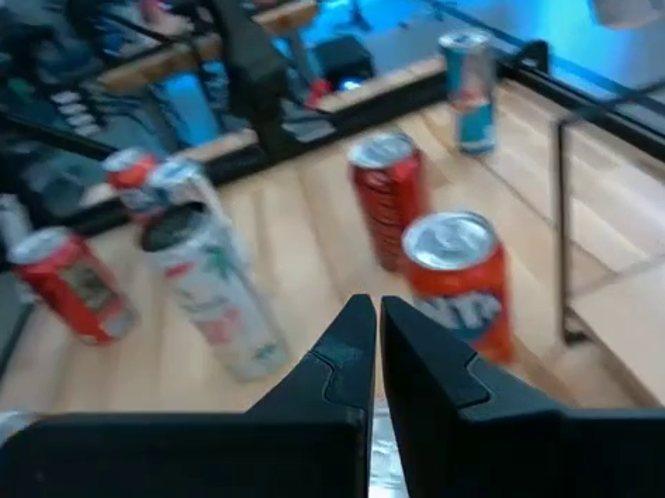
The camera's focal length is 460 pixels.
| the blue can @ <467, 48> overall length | 13.7 cm |
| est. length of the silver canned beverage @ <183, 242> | 16.0 cm |
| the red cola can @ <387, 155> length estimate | 12.0 cm |
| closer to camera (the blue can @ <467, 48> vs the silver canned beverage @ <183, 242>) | the silver canned beverage |
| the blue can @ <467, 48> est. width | 5.0 cm |
